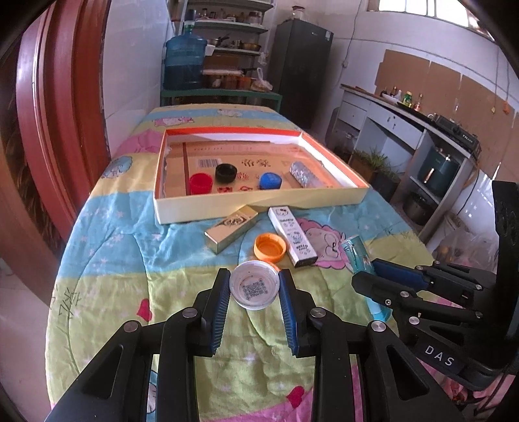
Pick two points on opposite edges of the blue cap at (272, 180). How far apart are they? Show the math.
True size ≈ 3.1 cm
Endpoints: (259, 180), (282, 180)
Size in the image = 282 - 259 = 23 px
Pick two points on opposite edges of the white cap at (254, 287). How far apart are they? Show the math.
True size ≈ 3.1 cm
Endpoints: (254, 260), (254, 310)
Size in the image = 310 - 260 = 50 px
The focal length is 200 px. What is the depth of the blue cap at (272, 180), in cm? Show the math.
Depth = focal length * true size / size in the image = 200 * 3.1 / 23 = 27.0 cm
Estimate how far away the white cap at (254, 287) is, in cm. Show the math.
Depth = focal length * true size / size in the image = 200 * 3.1 / 50 = 12.4 cm
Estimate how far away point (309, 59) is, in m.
1.71
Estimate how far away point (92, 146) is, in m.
0.22
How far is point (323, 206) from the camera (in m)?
0.27
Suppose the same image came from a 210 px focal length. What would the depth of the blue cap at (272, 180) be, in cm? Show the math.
Depth = focal length * true size / size in the image = 210 * 3.1 / 23 = 28.3 cm
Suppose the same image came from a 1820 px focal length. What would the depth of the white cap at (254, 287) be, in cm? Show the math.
Depth = focal length * true size / size in the image = 1820 * 3.1 / 50 = 112.8 cm
